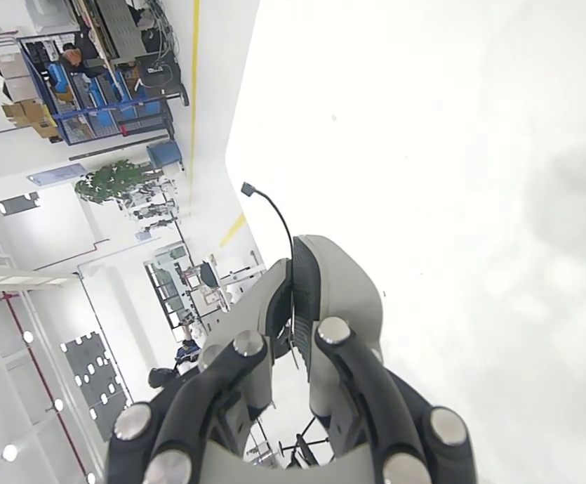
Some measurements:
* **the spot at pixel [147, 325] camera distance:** 6.00 m
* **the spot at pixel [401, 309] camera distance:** 0.34 m
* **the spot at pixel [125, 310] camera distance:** 5.93 m
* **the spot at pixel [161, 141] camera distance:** 4.89 m
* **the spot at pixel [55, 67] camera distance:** 3.63 m
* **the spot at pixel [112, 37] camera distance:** 3.24 m
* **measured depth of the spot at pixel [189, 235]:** 5.97 m
